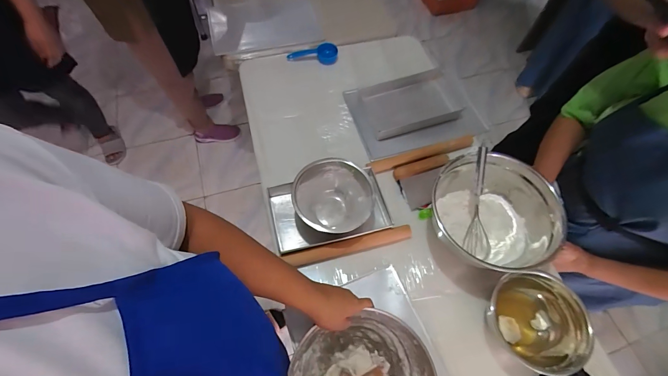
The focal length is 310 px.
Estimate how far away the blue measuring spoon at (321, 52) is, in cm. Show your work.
Opposite edges: (287, 55), (338, 55)
Real span parallel to the image plane ≈ 15.8 cm
Span in pixels = 338 - 287 = 51 px
Distance = focal length · real span / span in pixels = 310 · 15.8 / 51 = 96.0 cm
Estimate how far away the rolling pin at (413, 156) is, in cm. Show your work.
Opposite edges: (370, 168), (473, 138)
Real span parallel to the image plane ≈ 28.1 cm
Span in pixels = √((473 - 370)² + (168 - 138)²) = 107 px
Distance = focal length · real span / span in pixels = 310 · 28.1 / 107 = 81.4 cm
